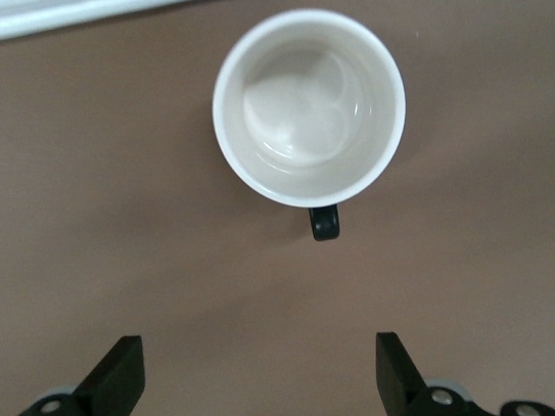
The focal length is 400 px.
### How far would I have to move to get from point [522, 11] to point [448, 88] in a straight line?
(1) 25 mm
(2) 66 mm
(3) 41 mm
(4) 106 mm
2

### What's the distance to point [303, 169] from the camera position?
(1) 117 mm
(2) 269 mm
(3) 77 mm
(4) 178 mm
2

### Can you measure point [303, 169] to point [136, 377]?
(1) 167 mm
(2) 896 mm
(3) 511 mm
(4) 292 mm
1

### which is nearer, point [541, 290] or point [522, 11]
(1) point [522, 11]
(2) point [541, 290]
1

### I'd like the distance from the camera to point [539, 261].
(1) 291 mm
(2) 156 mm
1

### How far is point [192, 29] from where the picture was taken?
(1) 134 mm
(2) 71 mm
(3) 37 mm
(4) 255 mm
4

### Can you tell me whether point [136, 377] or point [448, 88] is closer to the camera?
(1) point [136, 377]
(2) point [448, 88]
1

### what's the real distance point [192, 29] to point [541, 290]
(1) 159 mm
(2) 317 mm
2

